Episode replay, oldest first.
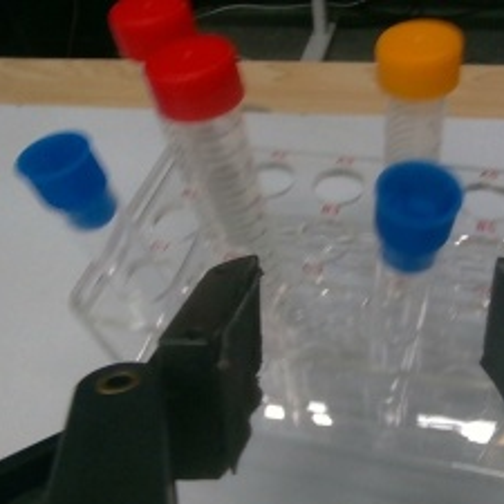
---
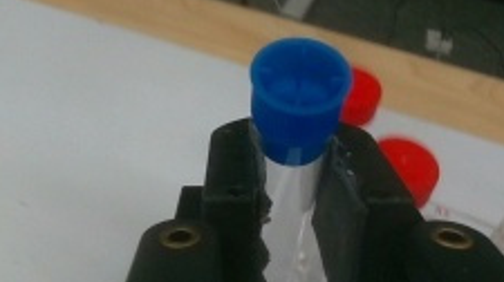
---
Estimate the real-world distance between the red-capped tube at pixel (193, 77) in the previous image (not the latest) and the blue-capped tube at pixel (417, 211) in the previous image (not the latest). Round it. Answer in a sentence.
Measured in 3D, the distance from the red-capped tube at pixel (193, 77) in the previous image (not the latest) to the blue-capped tube at pixel (417, 211) in the previous image (not the latest) is 6 cm.
